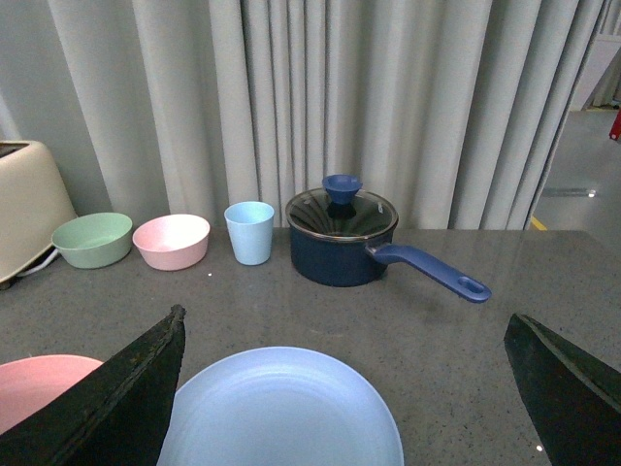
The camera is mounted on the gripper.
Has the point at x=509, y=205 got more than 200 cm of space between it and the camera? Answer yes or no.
No
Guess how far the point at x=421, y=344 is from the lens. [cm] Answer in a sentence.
Along the camera's viewing axis, the point at x=421, y=344 is 47.7 cm out.
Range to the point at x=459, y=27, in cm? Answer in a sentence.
The distance from the camera to the point at x=459, y=27 is 55.5 cm.
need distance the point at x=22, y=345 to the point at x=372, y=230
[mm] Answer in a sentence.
The real-world distance between the point at x=22, y=345 and the point at x=372, y=230 is approximately 466 mm.
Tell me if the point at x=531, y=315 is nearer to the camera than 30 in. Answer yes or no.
Yes
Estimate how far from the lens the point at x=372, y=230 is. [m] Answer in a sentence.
From the viewpoint of this photo, the point at x=372, y=230 is 0.546 m away.
